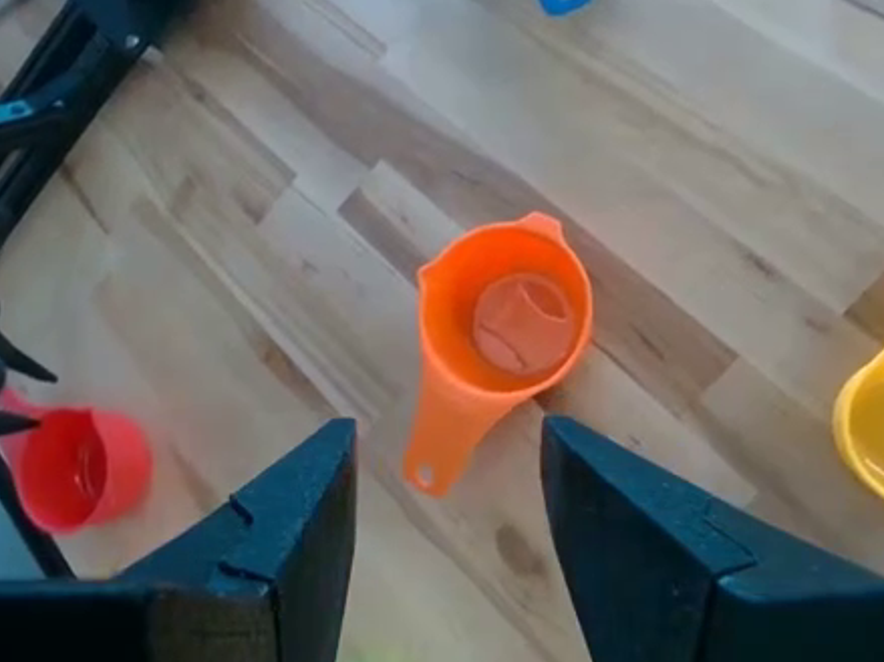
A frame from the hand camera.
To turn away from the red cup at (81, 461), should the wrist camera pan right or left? right
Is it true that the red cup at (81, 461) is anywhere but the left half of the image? no
